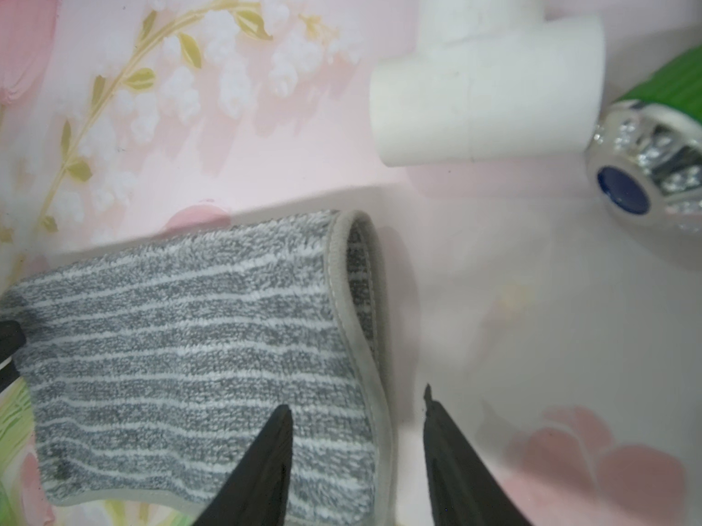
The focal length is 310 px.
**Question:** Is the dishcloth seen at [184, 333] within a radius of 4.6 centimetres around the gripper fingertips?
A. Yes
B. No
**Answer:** B. No

